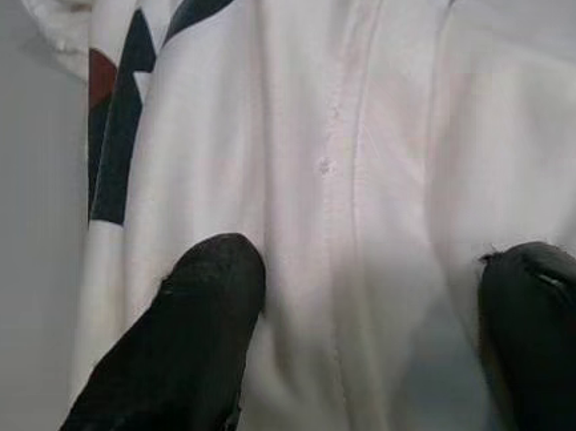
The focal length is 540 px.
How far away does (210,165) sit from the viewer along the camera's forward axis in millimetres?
116

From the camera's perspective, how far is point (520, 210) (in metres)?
0.101

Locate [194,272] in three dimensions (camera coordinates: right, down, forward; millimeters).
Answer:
(-15, 9, 89)

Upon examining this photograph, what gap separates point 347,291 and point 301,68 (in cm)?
4.9

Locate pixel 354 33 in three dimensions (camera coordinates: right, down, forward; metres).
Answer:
(0.014, -0.039, 0.118)

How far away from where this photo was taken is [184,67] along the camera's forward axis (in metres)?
0.124

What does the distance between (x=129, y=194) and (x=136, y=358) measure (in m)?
0.055

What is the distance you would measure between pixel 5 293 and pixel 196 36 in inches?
3.73

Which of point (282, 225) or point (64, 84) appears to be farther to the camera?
point (64, 84)

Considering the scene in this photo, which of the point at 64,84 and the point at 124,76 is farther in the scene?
the point at 64,84

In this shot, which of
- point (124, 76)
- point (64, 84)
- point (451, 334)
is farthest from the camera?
point (64, 84)

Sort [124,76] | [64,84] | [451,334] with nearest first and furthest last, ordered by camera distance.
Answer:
[451,334] → [124,76] → [64,84]

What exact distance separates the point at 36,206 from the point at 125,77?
69mm

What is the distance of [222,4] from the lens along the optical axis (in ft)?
0.430

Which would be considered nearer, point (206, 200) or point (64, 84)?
point (206, 200)

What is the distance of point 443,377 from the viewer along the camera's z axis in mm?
90

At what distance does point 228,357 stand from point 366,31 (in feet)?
0.250

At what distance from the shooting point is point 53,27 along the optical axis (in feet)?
0.816

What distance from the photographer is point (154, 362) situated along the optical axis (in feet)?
0.220

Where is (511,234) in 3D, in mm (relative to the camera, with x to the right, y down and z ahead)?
(42, 4, 100)

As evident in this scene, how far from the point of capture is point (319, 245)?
0.099 metres

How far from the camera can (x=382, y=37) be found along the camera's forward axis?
0.385 ft

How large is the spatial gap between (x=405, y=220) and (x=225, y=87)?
5.1 centimetres
